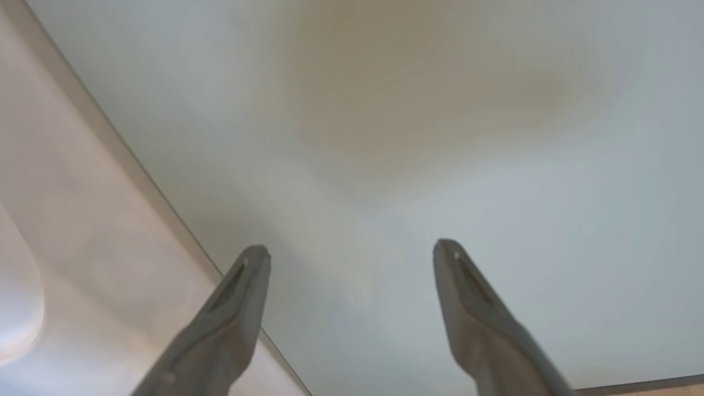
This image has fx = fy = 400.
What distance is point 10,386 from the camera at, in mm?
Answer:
383 millimetres
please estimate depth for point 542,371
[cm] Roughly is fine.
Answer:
7 centimetres
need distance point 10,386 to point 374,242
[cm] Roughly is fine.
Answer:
43 centimetres
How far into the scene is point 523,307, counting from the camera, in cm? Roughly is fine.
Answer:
27 centimetres
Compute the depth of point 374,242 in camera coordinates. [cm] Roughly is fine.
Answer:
23 centimetres
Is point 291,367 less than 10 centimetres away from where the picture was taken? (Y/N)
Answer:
N
